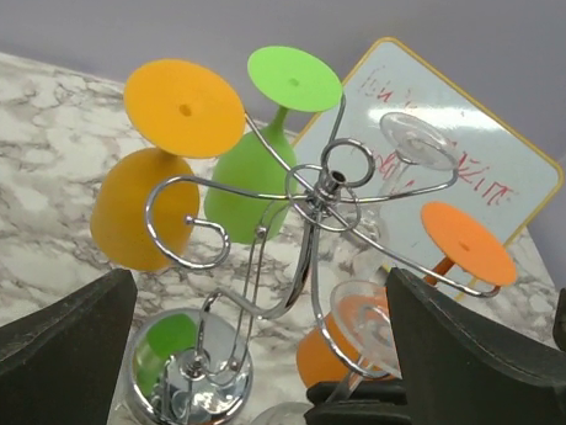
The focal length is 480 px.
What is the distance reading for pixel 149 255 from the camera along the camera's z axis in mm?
380

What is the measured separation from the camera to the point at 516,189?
709mm

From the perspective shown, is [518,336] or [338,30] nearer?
[518,336]

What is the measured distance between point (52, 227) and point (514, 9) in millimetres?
738

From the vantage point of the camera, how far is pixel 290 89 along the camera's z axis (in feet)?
1.17

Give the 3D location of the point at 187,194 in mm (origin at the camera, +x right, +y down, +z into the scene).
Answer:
(-71, -14, 362)

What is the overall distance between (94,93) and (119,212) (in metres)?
0.47

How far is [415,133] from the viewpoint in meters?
0.38

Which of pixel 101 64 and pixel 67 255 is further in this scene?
pixel 101 64

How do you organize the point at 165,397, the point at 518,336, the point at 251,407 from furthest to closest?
the point at 251,407, the point at 165,397, the point at 518,336

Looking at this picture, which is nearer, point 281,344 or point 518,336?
point 518,336

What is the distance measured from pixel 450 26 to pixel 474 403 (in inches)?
30.98

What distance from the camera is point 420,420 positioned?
0.12 m

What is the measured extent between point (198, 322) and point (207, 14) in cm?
45.5

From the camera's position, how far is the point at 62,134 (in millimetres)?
670

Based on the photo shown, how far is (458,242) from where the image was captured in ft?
1.05

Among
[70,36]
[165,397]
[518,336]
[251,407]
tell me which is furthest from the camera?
[70,36]

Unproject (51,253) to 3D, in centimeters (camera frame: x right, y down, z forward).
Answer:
(-27.0, 4.7, 55.8)

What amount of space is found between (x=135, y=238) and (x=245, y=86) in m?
0.51

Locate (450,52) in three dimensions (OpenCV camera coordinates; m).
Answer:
(0.279, -0.265, 0.799)

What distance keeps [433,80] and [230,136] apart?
528 millimetres

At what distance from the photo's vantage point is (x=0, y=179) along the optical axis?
58.9 centimetres

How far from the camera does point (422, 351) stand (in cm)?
11.3
